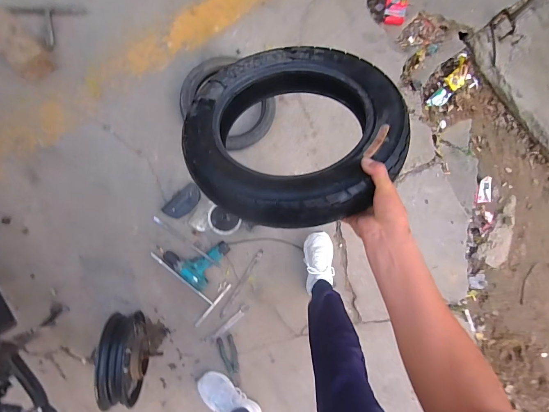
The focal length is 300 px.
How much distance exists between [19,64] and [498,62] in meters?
1.890

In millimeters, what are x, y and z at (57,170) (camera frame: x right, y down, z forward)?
(-756, -125, 1053)

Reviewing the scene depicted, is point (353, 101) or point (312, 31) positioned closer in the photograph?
point (353, 101)

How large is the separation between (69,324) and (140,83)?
0.840 metres

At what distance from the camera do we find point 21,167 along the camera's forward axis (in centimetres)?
102.5

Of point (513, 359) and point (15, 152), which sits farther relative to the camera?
point (513, 359)

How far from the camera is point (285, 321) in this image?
1149 millimetres

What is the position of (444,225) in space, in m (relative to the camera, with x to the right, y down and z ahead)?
(0.731, 0.082, 1.300)

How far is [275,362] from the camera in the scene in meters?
1.131

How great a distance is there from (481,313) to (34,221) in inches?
71.16

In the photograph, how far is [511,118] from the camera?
138.0 cm

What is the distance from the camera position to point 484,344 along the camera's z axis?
52.86 inches

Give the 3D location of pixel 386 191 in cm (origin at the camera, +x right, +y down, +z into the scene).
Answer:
(14.9, -2.0, 40.5)

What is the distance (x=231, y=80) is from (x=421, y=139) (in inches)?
40.89

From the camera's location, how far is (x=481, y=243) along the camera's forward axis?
1.354m

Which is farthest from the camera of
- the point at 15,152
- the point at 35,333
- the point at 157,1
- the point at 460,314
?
the point at 460,314

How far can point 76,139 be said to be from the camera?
1064mm

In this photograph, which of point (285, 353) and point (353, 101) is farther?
point (285, 353)

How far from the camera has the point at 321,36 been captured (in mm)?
1192

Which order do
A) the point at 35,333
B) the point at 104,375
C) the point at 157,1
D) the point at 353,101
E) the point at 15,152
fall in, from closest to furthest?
the point at 353,101 → the point at 104,375 → the point at 35,333 → the point at 15,152 → the point at 157,1

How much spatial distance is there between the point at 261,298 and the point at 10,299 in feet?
2.671

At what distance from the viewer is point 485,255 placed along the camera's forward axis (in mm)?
1352

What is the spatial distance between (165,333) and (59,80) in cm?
95.0
